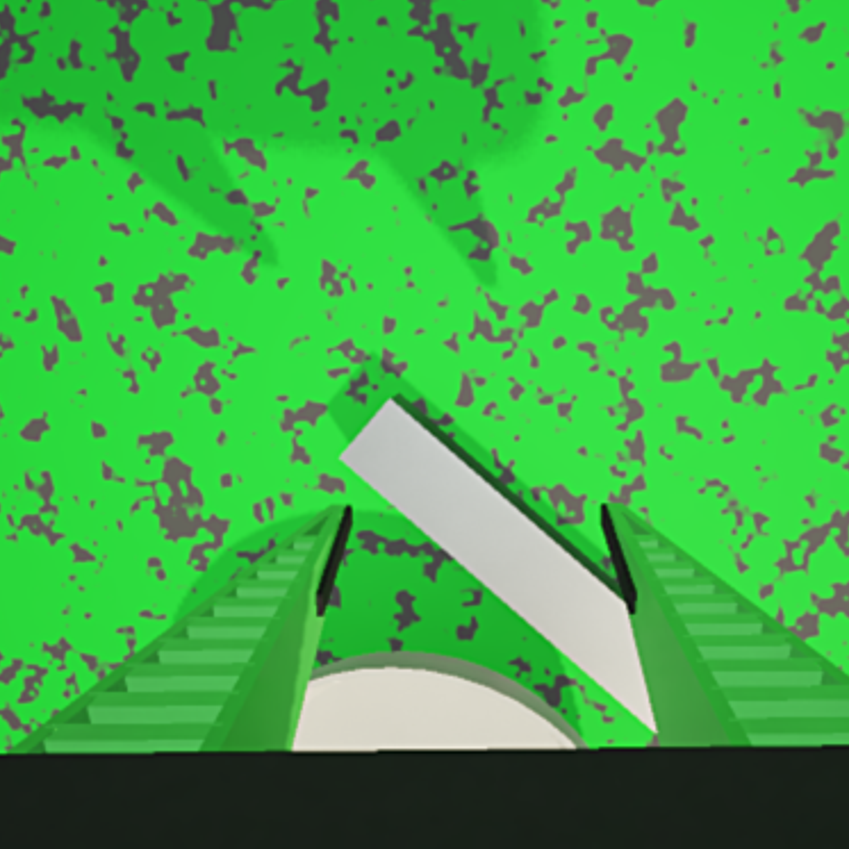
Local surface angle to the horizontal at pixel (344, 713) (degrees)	0 degrees
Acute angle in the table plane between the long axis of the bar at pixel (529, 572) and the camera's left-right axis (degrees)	40 degrees
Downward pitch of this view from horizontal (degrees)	75 degrees
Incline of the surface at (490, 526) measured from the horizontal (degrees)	0 degrees
